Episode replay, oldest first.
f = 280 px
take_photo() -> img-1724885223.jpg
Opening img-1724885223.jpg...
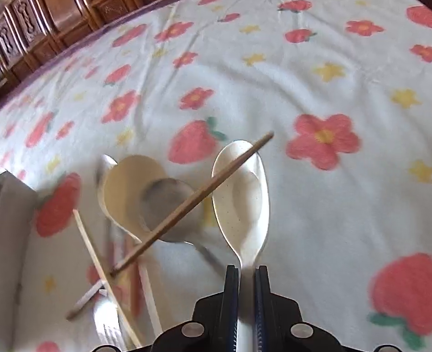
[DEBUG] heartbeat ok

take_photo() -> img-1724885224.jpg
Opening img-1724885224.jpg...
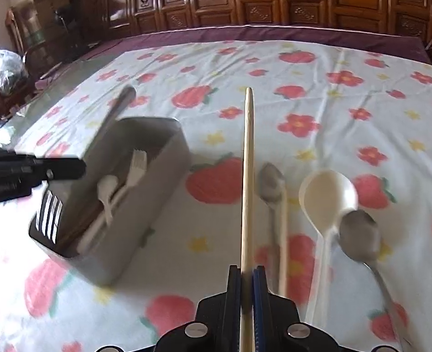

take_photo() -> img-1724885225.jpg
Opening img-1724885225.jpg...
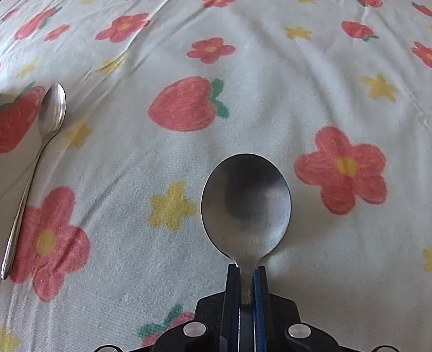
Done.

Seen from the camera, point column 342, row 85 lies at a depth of 17.9 centimetres.
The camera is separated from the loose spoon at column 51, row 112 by 18.7 centimetres.
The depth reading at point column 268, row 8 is 23.9 centimetres.
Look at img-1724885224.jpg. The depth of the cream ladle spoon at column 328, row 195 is 25.3 centimetres.
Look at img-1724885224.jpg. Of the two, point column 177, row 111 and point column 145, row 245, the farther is point column 177, row 111.
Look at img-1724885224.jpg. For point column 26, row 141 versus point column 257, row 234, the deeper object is point column 26, row 141.
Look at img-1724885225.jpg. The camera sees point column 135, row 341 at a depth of 11.4 centimetres.
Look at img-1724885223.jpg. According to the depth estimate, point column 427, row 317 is 10.5 centimetres from the camera.
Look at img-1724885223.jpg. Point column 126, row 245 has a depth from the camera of 20.6 centimetres.
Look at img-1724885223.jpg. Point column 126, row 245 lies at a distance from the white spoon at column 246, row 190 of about 11.5 centimetres.
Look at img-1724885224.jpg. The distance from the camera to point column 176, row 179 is 33.3 centimetres.
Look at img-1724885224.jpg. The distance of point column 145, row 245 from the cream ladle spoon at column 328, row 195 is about 19.1 centimetres.
